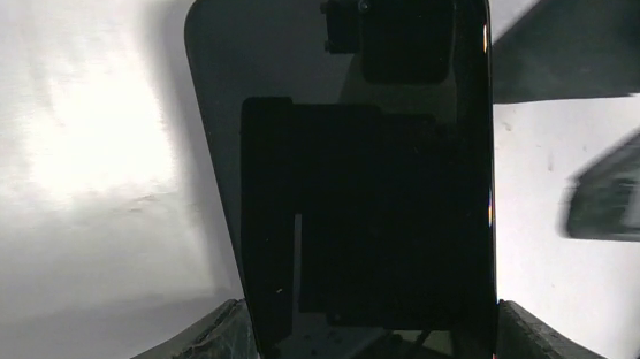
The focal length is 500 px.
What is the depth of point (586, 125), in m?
0.274
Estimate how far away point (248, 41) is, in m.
0.118
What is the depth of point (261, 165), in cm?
12.7
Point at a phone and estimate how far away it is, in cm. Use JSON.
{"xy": [365, 224], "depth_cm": 13.1}
